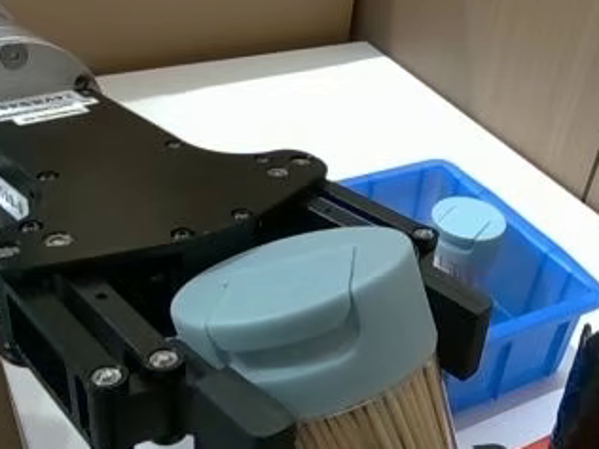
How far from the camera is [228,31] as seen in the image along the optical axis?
0.856 metres

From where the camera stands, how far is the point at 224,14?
2.758 ft

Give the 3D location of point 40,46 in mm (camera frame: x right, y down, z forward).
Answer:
(-76, -53, 225)

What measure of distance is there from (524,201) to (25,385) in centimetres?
44.0

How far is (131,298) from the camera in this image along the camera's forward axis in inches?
6.29

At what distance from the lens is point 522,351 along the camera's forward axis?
1.493 ft

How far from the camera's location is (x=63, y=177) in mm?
183

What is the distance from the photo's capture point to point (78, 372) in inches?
5.07

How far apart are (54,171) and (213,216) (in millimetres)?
45

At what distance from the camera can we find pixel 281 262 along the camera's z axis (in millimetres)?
149

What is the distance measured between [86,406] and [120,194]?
0.058 metres

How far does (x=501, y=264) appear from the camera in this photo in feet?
1.713

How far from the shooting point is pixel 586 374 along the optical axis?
28.1 cm

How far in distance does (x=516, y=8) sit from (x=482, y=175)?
6.26 inches

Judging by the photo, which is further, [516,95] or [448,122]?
[448,122]

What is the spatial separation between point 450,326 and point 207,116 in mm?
619

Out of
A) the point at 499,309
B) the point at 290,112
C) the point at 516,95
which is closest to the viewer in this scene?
the point at 499,309

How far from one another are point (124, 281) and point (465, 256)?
34.8 centimetres

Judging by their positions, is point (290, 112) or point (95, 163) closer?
point (95, 163)

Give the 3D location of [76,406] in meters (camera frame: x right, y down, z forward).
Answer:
(-0.040, 0.033, 0.135)

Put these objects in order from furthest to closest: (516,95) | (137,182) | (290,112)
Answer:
(290,112) → (516,95) → (137,182)

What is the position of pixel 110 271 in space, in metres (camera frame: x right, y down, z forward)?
(-0.039, 0.010, 0.155)
